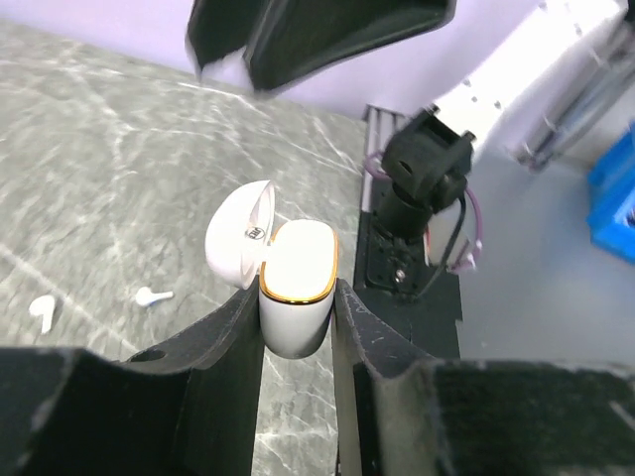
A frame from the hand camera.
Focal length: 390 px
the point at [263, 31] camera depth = 11.5cm
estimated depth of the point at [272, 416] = 31.8cm
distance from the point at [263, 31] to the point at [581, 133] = 69.6cm
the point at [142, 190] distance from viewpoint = 44.5cm
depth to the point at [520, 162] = 68.0cm
